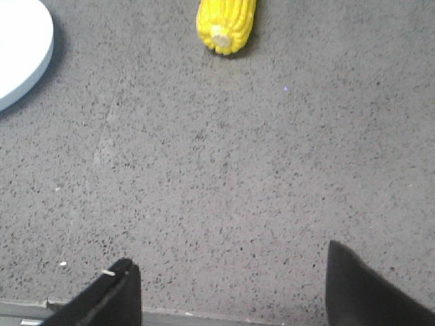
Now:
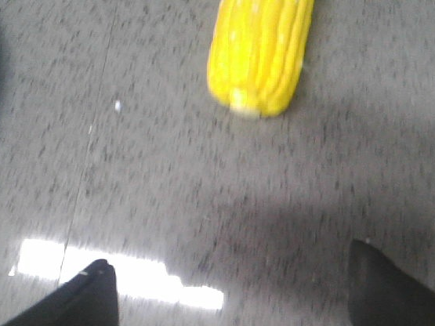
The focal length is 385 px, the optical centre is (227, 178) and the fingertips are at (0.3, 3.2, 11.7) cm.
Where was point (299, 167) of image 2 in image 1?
[259, 81]
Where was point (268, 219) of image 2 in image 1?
[242, 108]
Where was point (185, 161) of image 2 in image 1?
[184, 83]
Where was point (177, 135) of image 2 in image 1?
[178, 71]
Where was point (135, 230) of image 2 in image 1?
[151, 121]
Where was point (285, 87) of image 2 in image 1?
[243, 22]
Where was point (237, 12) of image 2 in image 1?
out of view
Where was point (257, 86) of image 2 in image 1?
[226, 18]
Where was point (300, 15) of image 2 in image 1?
out of view
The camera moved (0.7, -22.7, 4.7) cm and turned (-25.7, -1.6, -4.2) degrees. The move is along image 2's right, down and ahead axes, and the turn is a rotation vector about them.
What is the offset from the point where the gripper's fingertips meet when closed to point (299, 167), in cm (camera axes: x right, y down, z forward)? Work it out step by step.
Match in image 1: (259, 81)
Lens distortion: small
Without the rotation = (259, 81) rotated by (25.7, 1.6, 4.2) degrees = (296, -140)
Shift in y = -140 - 167 = -307 px
Pixels from centre = -140 - 178 = -318 px
Depth = (focal length * move down - pixels from centre * move ahead) / shift = (385 * (-22.7) - (-318) * 4.7) / (-307) = (-8739.5 - (-1494.6)) / (-307) = -7244.9 / (-307) = 23.6 cm
Right of the camera = (x - centre x) * depth / focal length = (299 - 227) * 23.6 / 385 = 4.4 cm
Down from the camera = (y - centre y) * depth / focal length = (167 - 178) * 23.6 / 385 = -0.7 cm
Offset = (right, down, depth) - fingertips = (4.4, -0.7, 23.6) - (0.3, 3.2, 11.7) = (4.1, -3.9, 11.9) cm
Between the fingers? no
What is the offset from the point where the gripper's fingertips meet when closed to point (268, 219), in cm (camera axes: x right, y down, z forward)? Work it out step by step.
Match in image 1: (242, 108)
Lens distortion: small
Without the rotation = (242, 108) rotated by (25.7, 1.6, 4.2) degrees = (271, -100)
Shift in y = -100 - 219 = -319 px
Pixels from centre = -100 - 178 = -278 px
Depth = (focal length * move down - pixels from centre * move ahead) / shift = (385 * (-22.7) - (-278) * 4.7) / (-319) = (-8739.5 - (-1306.6)) / (-319) = -7432.9 / (-319) = 23.3 cm
Right of the camera = (x - centre x) * depth / focal length = (268 - 227) * 23.3 / 385 = 2.5 cm
Down from the camera = (y - centre y) * depth / focal length = (219 - 178) * 23.3 / 385 = 2.5 cm
Offset = (right, down, depth) - fingertips = (2.5, 2.5, 23.3) - (0.3, 3.2, 11.7) = (2.2, -0.7, 11.6) cm
Between the fingers? no
